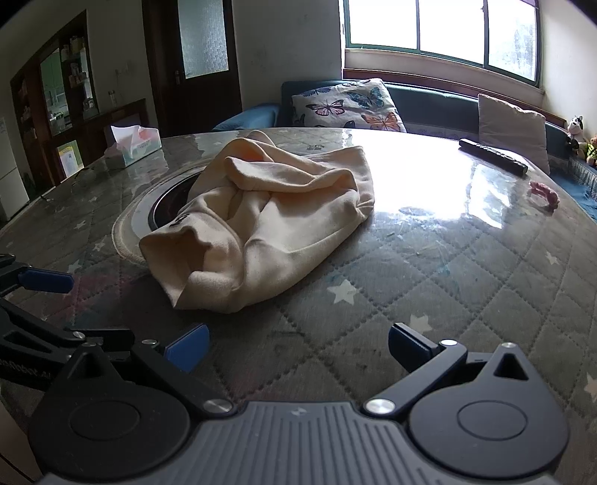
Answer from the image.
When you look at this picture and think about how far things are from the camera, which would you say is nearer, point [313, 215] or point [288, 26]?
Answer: point [313, 215]
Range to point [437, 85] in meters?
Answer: 1.74 m
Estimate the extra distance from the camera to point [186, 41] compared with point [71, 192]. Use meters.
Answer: 1.41 m
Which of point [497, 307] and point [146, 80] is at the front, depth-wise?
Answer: point [497, 307]
